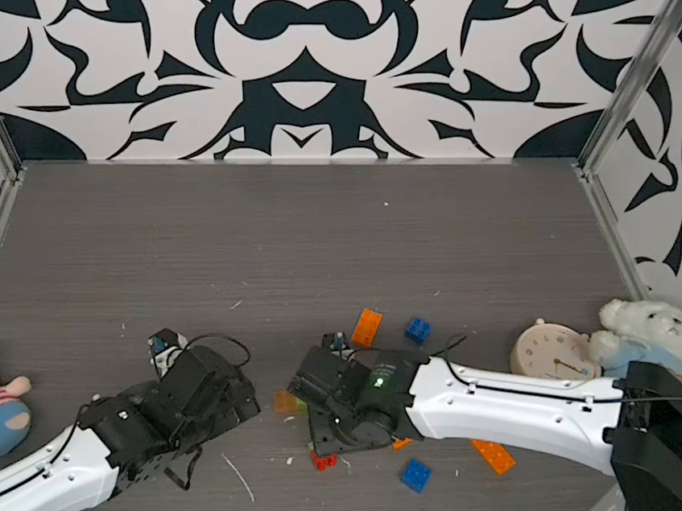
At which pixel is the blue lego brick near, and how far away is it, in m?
(416, 474), 0.831 m
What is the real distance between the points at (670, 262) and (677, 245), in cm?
4.3
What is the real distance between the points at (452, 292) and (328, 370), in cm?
45.9
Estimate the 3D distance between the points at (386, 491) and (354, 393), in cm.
27.6
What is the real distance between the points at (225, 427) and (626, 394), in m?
0.439
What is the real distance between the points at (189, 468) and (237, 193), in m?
0.631
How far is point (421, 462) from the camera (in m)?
0.853
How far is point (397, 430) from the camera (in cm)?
59.3
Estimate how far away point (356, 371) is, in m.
0.660
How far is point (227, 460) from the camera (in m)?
0.861
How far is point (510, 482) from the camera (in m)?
0.846
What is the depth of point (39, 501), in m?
0.500
